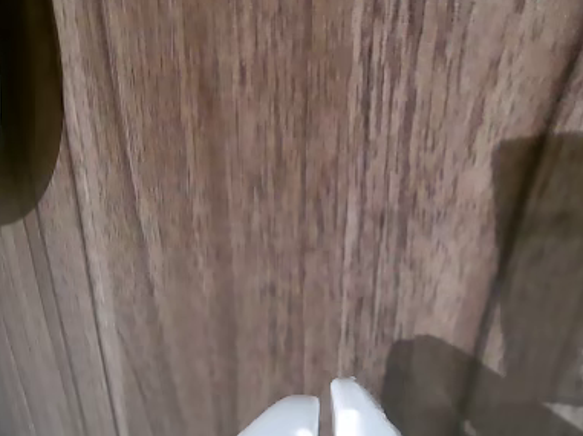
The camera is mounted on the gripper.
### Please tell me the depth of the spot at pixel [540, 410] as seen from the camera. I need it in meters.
0.129 m.

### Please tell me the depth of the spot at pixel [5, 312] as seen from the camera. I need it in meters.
0.268 m.

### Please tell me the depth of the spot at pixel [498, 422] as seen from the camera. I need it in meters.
0.137 m.

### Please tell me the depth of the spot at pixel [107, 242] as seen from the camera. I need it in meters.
0.196 m.

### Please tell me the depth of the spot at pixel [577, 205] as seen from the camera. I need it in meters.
0.107 m.

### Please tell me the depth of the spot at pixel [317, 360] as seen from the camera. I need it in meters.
0.161 m.

